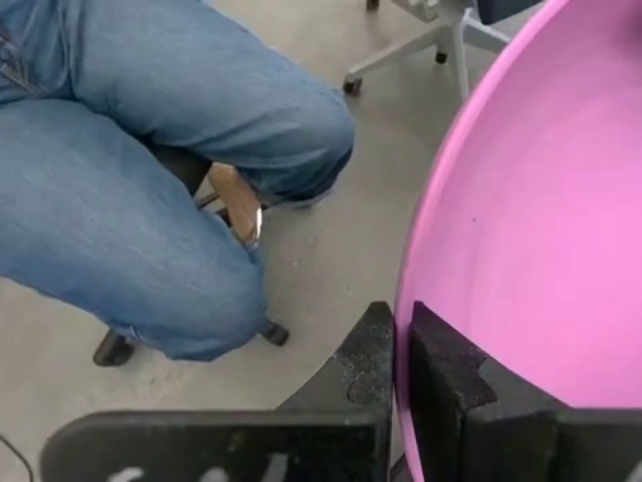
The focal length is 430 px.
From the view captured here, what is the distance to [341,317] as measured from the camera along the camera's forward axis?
3.699ft

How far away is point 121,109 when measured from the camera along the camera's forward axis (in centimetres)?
53.4

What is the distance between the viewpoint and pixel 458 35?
106.4 cm

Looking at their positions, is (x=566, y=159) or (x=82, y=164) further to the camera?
(x=82, y=164)

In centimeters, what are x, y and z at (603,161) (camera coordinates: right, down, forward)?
(8.7, -2.5, 12.6)

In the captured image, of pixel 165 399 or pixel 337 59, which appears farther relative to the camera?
pixel 337 59

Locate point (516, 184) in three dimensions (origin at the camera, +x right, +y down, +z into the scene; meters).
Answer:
(0.056, -0.016, 0.120)

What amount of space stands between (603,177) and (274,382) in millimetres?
1037

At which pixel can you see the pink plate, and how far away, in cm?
[603,228], 13.2 cm

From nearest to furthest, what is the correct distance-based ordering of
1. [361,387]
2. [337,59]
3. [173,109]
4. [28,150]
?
[361,387], [28,150], [173,109], [337,59]

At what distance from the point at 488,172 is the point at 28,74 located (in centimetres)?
53.4

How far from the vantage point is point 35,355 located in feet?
3.641

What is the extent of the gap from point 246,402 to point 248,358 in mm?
104

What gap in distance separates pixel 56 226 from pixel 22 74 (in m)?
0.168

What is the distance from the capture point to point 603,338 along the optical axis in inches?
5.44

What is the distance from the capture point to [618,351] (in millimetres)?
139

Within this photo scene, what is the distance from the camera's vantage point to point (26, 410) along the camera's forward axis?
107.2 centimetres

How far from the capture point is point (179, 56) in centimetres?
51.0
